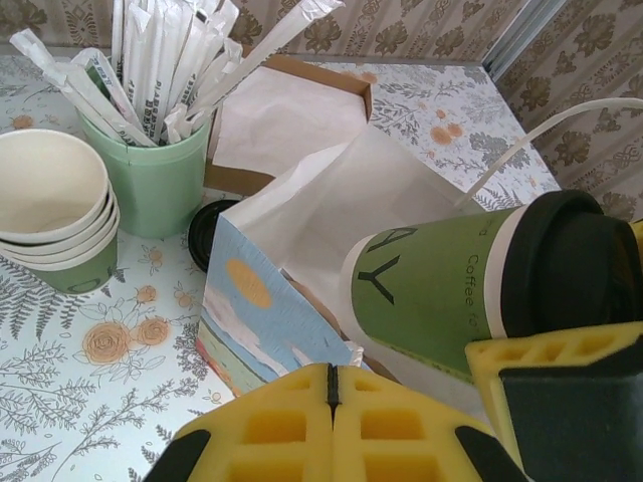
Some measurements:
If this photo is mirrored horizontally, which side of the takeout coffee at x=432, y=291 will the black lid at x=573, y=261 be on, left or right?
left

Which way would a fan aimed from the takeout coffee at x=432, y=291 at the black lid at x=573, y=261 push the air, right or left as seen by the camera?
right

